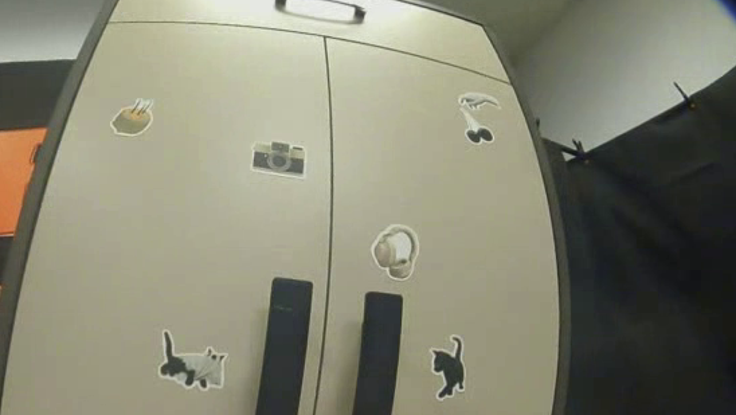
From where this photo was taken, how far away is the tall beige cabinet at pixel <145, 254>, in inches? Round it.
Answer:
12 inches
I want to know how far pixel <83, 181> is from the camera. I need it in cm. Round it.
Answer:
32 centimetres
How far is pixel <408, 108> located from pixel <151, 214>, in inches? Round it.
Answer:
13 inches
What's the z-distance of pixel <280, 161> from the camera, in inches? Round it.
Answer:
16 inches
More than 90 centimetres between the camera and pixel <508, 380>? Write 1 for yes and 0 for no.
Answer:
0
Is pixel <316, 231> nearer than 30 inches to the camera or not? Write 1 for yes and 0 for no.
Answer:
1
